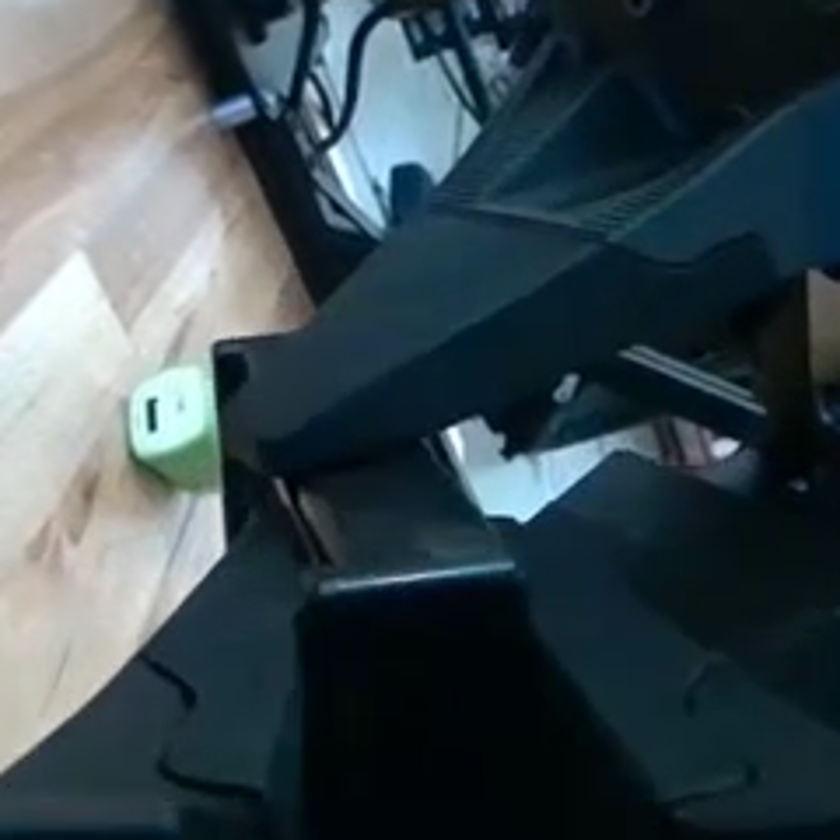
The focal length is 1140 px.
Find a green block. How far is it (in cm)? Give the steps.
Location: (173, 404)
Endpoints: (173, 369), (173, 484)
Apparent size = 484 − 369 = 115 px
Actual size ≈ 3.6 cm
Depth = focal length × actual size / apparent size = 1140 × 3.6 / 115 = 35.7 cm
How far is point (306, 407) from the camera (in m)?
0.103
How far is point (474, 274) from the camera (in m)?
0.109
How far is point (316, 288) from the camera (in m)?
0.577
